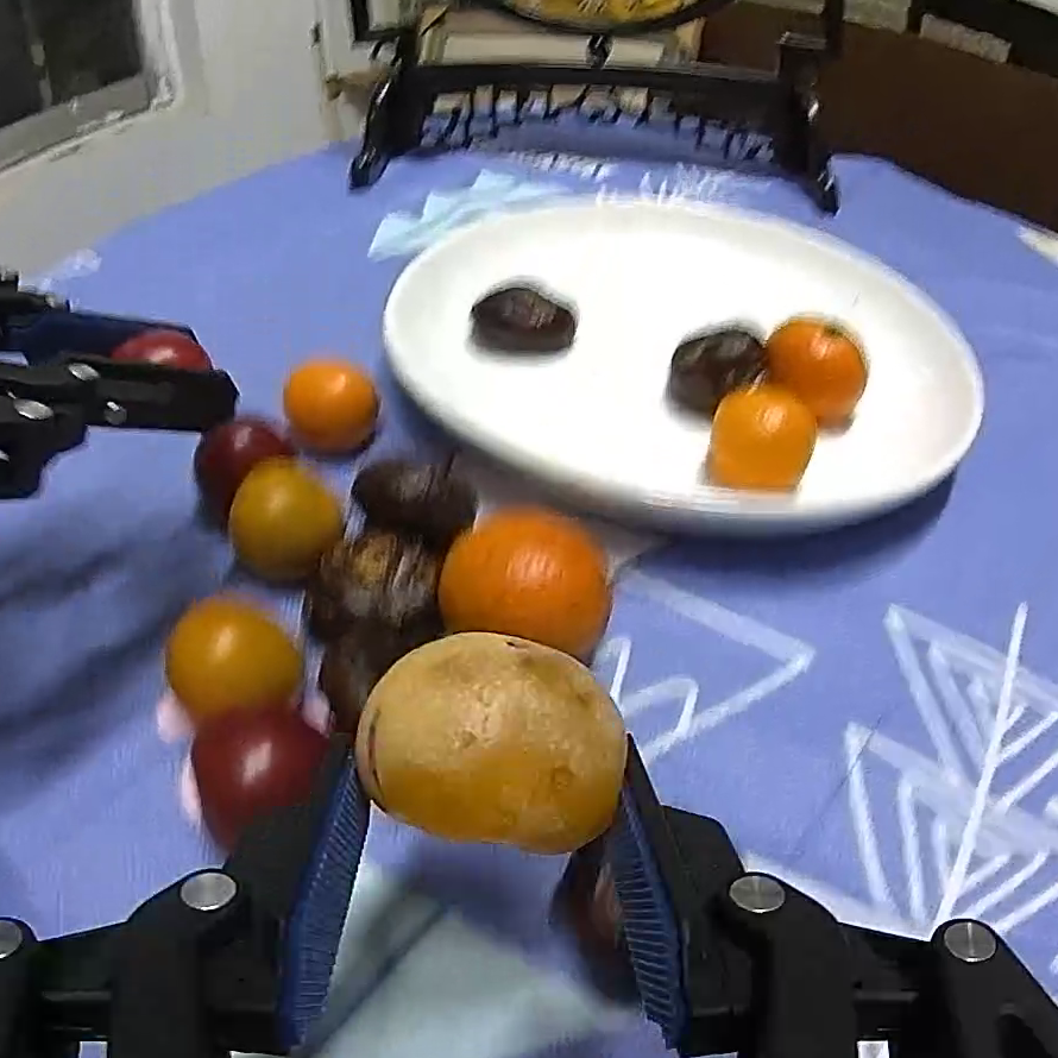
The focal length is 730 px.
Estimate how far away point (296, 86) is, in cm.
126.1
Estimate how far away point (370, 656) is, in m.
0.174
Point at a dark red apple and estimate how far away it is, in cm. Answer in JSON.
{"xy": [253, 760], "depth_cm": 15.2}
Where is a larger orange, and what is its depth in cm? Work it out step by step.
Position in the image: (524, 572)
Edge pixels: (446, 558), (610, 594)
Size in pixels = √((610 - 446)² + (594 - 558)²) = 168 px
True size ≈ 4.3 cm
Depth = focal length × true size / size in pixels = 730 × 4.3 / 168 = 18.7 cm
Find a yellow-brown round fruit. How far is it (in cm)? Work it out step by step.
Position in the image: (484, 738)
Edge pixels: (360, 718), (624, 761)
Size in pixels = √((624 - 360)² + (761 - 718)²) = 267 px
True size ≈ 3.8 cm
Depth = focal length × true size / size in pixels = 730 × 3.8 / 267 = 10.4 cm
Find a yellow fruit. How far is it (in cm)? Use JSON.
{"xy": [227, 653], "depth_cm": 17.3}
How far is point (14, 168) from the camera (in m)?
0.976
